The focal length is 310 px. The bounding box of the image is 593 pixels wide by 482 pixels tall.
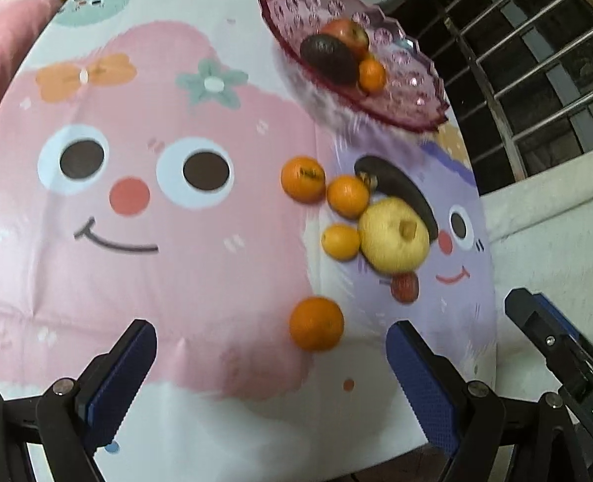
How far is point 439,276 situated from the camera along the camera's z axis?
350 millimetres

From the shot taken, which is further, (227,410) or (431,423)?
(227,410)

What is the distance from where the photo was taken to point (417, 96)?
37.0 cm

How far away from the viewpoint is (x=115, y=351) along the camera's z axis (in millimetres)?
82

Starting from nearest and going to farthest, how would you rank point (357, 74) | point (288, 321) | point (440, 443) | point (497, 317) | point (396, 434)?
point (440, 443) < point (288, 321) < point (396, 434) < point (357, 74) < point (497, 317)

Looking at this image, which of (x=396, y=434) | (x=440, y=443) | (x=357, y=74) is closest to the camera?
(x=440, y=443)

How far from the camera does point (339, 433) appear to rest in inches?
9.62

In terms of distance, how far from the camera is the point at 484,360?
0.366 meters

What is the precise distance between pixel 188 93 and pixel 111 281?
7.49 inches

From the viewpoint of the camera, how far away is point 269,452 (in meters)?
0.212

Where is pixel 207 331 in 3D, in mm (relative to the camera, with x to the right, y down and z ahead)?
(-67, 69, 219)

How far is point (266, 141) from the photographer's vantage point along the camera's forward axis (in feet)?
0.938

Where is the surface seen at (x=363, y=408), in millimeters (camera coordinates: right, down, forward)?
(68, 162, 262)

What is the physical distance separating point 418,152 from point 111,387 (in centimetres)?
43.1

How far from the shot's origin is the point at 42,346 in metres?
0.157

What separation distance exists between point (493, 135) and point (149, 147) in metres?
0.644

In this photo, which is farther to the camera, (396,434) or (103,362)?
(396,434)

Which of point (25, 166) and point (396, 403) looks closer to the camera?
point (25, 166)

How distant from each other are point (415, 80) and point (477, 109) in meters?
0.314

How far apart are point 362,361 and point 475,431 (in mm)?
229

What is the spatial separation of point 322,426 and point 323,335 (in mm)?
95

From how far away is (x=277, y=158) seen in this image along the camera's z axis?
287mm

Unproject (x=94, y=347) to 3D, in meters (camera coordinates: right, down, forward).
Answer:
(-0.145, 0.078, 0.177)
